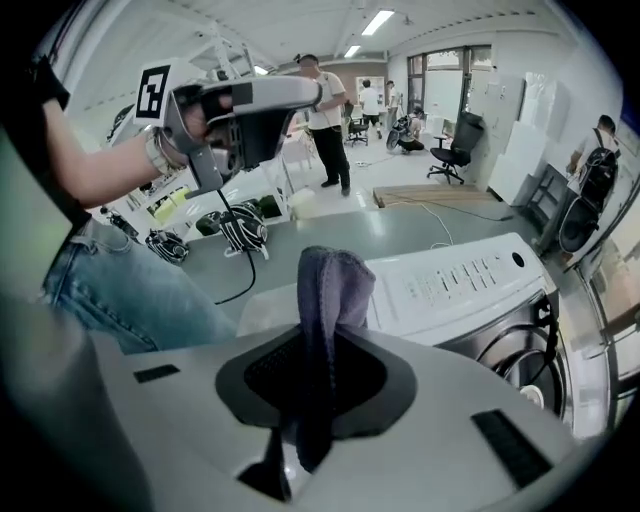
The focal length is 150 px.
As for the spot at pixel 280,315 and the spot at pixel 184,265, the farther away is the spot at pixel 184,265.
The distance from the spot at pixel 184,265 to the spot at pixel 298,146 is 2.11 m.
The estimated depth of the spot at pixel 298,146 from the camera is 1.91 m.
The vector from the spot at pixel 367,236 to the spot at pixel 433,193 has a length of 1.37 m.
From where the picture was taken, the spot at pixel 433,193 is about 1.66 m away.
